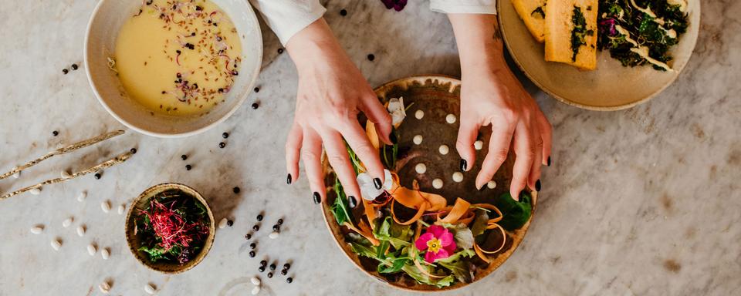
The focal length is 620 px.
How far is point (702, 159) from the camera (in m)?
0.806
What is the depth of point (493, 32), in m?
0.711
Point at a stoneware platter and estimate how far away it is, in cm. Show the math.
Pixel: (438, 166)
Edges: (427, 290), (434, 75)
Size in the image = sqrt((434 - 427)^2 + (290 - 75)^2) = 215 px
Real size ≈ 26.5 cm
Distance from the camera = focal length * real size / size in the image = 620 * 26.5 / 215 = 76.4 cm
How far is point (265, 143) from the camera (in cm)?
79.9
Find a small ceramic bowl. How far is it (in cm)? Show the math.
Pixel: (136, 238)
Edges: (148, 188), (184, 270)
Size in the image = sqrt((184 - 148)^2 + (270 - 188)^2) = 90 px
Real size ≈ 11.0 cm
Distance from the camera = focal length * real size / size in the image = 620 * 11.0 / 90 = 75.8 cm
